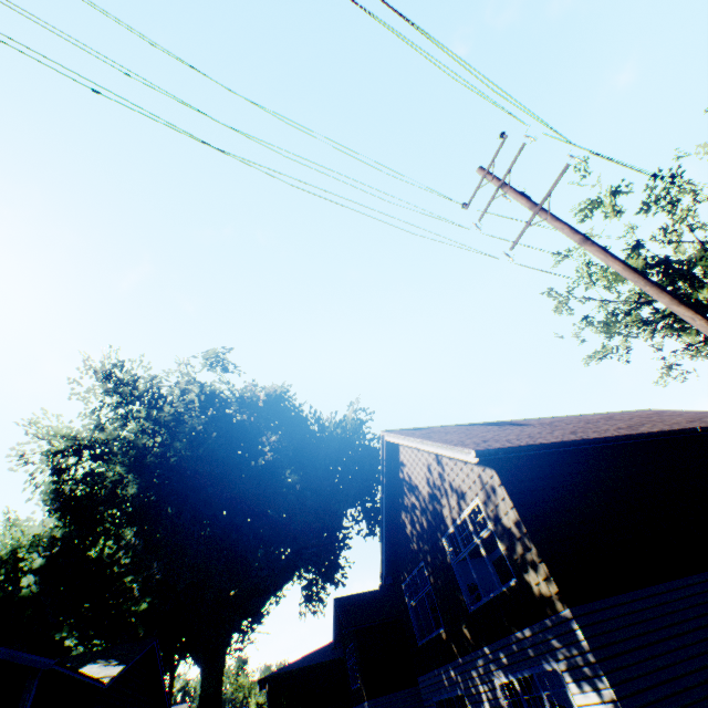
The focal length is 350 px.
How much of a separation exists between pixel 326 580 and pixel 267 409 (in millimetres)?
17544

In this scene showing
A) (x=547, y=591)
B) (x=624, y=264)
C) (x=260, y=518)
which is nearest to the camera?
(x=624, y=264)

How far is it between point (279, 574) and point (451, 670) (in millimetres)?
22232

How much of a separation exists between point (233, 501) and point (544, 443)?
22625 millimetres

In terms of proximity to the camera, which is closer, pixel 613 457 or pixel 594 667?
pixel 594 667

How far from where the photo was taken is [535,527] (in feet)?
26.6

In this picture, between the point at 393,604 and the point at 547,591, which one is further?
the point at 393,604

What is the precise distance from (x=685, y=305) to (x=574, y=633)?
633 cm

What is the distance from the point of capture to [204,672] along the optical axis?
2477 cm

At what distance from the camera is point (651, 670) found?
21.1ft

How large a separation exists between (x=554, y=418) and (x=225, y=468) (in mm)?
23974

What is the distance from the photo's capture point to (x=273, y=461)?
2941 centimetres

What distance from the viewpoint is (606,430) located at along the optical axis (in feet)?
37.7

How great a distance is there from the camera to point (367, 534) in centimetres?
3197

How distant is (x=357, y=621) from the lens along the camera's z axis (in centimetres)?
2280

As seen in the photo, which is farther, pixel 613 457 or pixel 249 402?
pixel 249 402

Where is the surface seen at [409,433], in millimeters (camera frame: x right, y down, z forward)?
(2241, 3174, 14203)

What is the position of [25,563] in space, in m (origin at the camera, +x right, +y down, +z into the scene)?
(-20.08, 12.83, 21.67)

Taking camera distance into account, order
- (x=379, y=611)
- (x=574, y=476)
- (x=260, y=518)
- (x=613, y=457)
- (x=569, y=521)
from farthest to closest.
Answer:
(x=260, y=518), (x=379, y=611), (x=613, y=457), (x=574, y=476), (x=569, y=521)

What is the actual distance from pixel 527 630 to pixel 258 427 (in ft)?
88.6

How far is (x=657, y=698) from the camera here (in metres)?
6.14

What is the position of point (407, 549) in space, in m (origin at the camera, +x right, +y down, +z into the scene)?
(2.17, 7.89, 14.31)

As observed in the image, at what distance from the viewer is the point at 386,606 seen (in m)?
24.2
